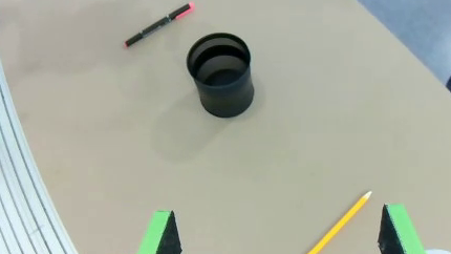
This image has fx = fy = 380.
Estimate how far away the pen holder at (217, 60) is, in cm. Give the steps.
Actual size ≈ 12.1 cm
Edge pixels: (208, 35), (240, 113)
Size in pixels = √((240 − 208)² + (113 − 35)²) = 84 px
Depth = focal length × actual size ÷ size in pixels = 380 × 12.1 ÷ 84 = 54.7 cm
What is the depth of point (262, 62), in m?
0.591
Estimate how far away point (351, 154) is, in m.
0.531
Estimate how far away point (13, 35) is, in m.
0.620
